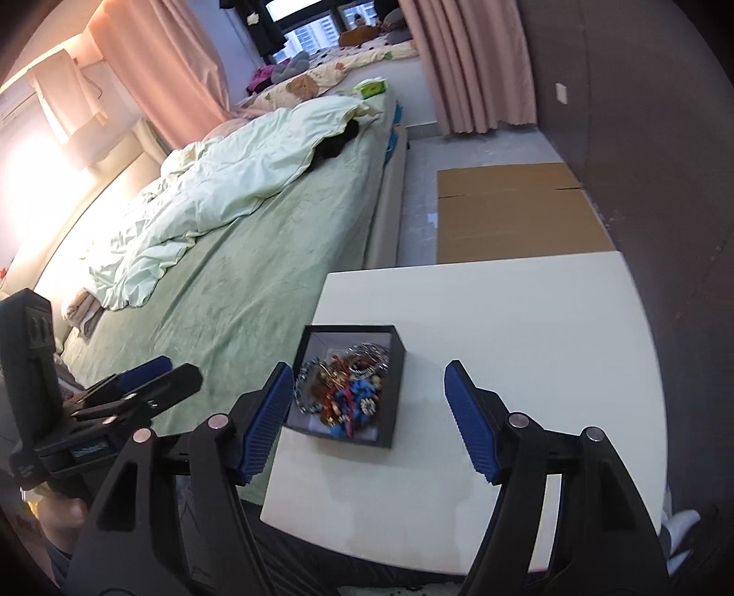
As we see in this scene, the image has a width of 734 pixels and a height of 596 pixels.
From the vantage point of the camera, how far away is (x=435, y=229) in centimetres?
107.7

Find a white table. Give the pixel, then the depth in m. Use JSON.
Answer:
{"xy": [528, 321], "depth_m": 0.286}

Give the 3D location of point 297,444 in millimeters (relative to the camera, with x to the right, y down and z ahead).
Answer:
(-83, 176, 291)

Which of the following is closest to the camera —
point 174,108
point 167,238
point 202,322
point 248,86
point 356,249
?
point 202,322

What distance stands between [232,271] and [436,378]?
47.1 centimetres

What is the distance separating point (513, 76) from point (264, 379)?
172.8 cm

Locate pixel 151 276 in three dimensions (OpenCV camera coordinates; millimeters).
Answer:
(-700, -57, 713)

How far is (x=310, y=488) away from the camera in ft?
0.827

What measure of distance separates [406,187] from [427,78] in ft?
2.213

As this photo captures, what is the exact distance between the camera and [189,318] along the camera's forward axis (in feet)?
1.681

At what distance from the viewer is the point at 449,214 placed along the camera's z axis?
1.100 metres

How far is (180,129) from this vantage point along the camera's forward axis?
5.172ft

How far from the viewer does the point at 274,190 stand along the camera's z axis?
691 mm

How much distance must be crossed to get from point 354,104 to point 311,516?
944mm

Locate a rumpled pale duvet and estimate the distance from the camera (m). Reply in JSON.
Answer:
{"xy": [239, 183], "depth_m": 0.683}

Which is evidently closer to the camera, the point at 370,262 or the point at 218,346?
the point at 218,346

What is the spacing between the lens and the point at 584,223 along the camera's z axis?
830mm

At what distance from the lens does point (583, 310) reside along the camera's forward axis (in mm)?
262

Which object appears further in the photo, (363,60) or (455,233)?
(363,60)
